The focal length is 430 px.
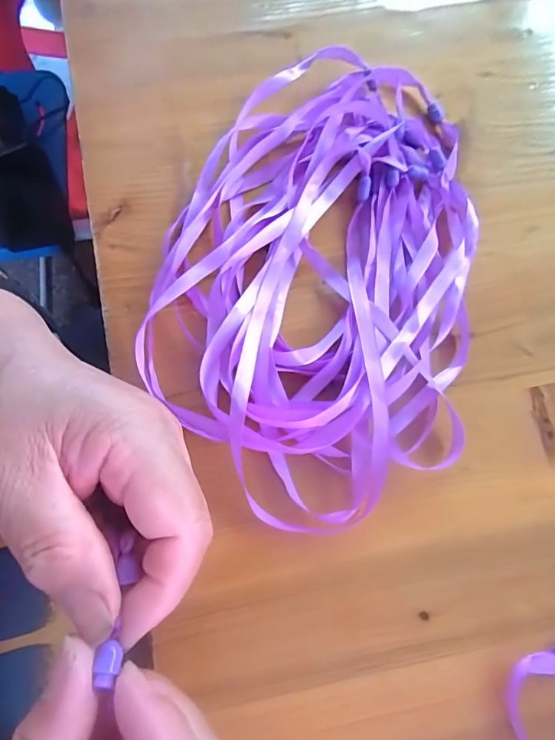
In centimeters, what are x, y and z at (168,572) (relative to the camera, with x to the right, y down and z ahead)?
(-3.3, 6.1, 12.3)

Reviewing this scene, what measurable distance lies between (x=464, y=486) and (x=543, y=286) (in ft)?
0.507

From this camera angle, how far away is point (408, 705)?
0.721 ft

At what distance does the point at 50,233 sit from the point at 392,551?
0.674 m

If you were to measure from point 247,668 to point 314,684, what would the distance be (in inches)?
1.43

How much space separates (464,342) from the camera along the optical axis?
29.3cm

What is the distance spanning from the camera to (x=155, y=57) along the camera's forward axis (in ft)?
1.175

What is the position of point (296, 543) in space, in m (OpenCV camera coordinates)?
(0.010, 0.102, 0.245)

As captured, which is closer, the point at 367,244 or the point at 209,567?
the point at 209,567

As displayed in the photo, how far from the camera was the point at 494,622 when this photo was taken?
0.774ft

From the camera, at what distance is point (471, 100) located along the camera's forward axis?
36.2cm

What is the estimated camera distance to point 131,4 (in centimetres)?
38.0

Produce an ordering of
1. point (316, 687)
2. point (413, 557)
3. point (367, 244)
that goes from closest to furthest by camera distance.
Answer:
point (316, 687), point (413, 557), point (367, 244)

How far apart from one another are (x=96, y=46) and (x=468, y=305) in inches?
13.72

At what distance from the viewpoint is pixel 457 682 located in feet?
0.737

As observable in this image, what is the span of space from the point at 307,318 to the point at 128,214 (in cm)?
14.6

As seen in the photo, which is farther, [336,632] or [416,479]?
[416,479]

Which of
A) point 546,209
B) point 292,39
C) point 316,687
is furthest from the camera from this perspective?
point 292,39

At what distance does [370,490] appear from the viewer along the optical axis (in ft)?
0.809

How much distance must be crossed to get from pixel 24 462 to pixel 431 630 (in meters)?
0.225

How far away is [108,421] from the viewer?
0.429 feet

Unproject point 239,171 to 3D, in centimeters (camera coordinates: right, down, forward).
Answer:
(-2.9, -13.8, 31.9)

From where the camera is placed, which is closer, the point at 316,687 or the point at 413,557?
the point at 316,687
